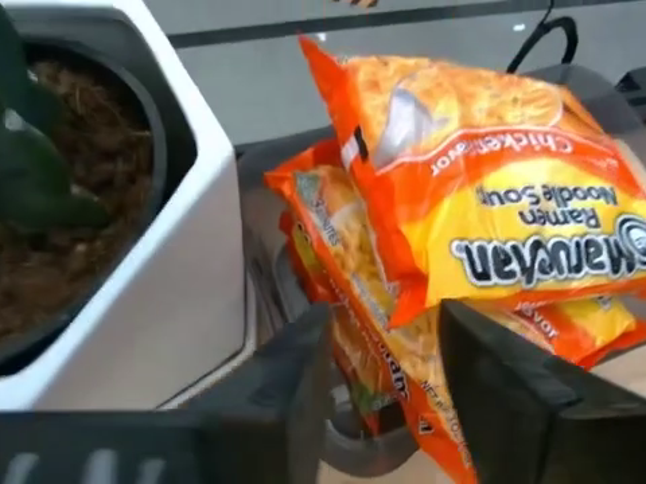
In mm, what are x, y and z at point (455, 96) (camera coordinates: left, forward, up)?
(-50, 161, 55)

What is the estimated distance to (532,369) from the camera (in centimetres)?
6.6

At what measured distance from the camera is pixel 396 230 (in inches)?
5.18

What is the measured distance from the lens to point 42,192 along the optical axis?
4.54 inches

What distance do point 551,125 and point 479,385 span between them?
0.13m

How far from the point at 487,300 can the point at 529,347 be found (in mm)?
56

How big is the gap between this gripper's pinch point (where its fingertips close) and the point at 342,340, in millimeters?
82

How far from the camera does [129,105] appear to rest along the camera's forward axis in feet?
0.49

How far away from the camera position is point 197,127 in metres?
0.12

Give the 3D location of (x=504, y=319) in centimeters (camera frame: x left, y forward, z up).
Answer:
(-6.5, 15.2, -2.8)

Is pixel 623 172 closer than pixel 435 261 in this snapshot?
No

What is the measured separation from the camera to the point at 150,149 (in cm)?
14.5

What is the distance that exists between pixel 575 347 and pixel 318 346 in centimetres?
13.1

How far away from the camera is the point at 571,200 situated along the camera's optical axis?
0.15 m

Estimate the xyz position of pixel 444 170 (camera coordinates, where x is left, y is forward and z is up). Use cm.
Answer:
(-4.0, 13.9, 2.3)

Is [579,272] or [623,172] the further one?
[623,172]

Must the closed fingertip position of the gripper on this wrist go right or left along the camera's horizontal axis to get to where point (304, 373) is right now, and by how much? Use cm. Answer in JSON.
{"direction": "left", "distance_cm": 2.1}

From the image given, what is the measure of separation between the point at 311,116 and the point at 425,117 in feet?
4.18

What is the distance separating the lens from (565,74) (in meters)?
0.21

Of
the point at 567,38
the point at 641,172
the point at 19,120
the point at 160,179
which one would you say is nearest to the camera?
the point at 19,120

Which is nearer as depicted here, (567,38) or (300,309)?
(300,309)

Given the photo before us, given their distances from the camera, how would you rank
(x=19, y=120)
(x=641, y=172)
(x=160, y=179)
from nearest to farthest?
(x=19, y=120) < (x=160, y=179) < (x=641, y=172)

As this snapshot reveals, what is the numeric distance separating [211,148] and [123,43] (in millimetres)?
61

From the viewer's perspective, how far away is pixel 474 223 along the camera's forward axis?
0.13m

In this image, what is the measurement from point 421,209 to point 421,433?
0.08m

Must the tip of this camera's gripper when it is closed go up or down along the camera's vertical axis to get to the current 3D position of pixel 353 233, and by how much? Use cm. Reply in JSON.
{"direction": "up", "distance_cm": 2.4}

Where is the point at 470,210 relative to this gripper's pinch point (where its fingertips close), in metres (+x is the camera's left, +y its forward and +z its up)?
(-0.028, 0.025, 0.030)
